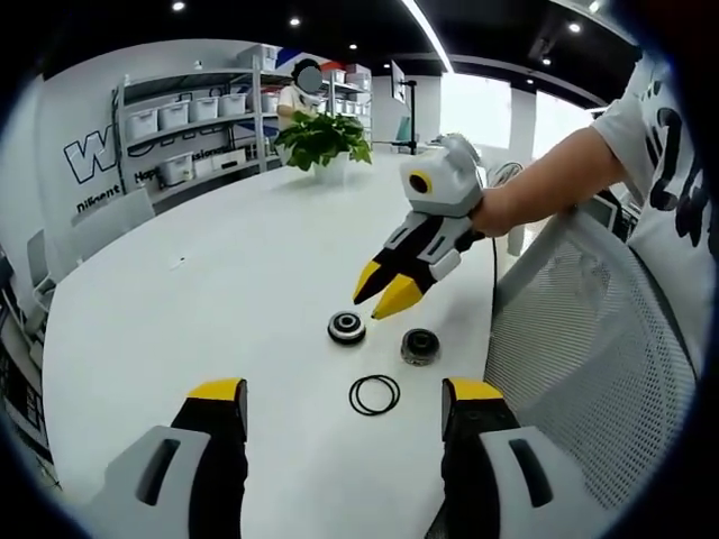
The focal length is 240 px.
the surface at (338, 273)-the surface at (421, 103) closer to camera:
surface at (338, 273)
far object the surface at (544, 265) vs the surface at (349, 410):
surface at (544, 265)
distance the surface at (510, 199) to the surface at (448, 104) (metres):
5.445
the surface at (464, 393) camera depth (metres):
0.088
